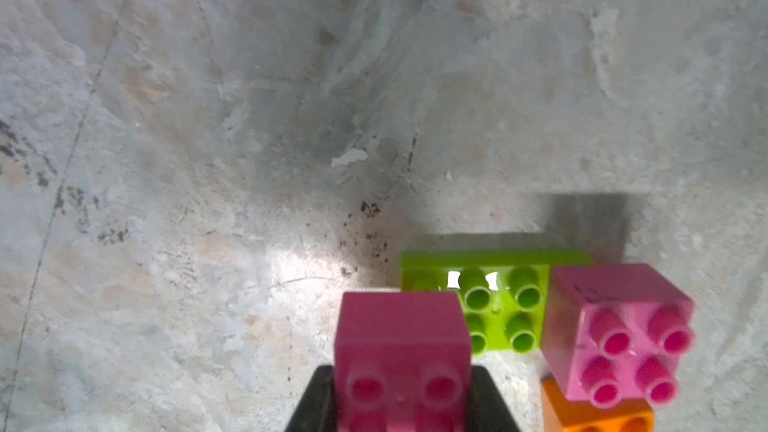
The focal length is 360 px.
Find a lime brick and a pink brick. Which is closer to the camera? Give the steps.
Lime brick: at (499, 283), depth ≈ 11.9 cm
Pink brick: at (403, 347), depth ≈ 9.1 cm
Comparison: 9.1 < 11.9
Closer: pink brick
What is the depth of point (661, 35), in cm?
10.9
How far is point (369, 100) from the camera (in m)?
0.112
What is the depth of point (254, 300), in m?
0.131
